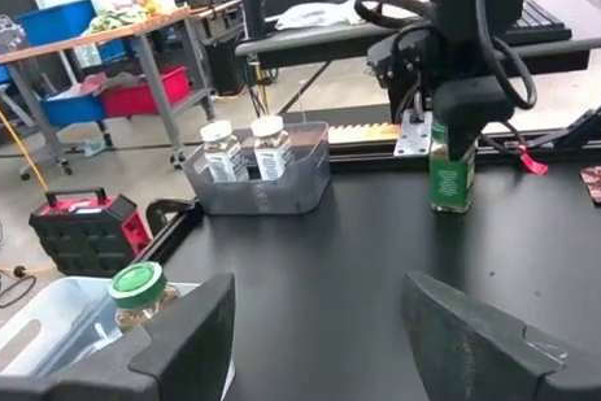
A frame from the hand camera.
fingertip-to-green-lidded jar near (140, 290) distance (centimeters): 24.3
